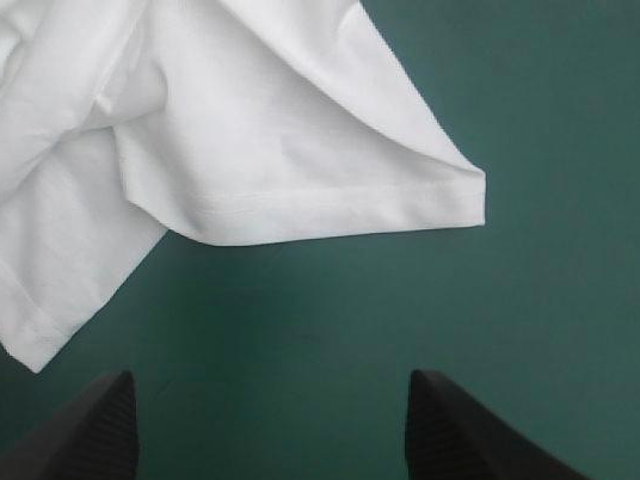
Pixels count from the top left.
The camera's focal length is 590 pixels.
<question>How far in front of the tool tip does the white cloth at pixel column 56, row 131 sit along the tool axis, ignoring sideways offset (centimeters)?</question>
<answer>~12.7 centimeters</answer>
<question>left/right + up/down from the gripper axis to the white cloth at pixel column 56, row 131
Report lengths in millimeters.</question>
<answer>81 millimeters left / 38 millimeters up</answer>
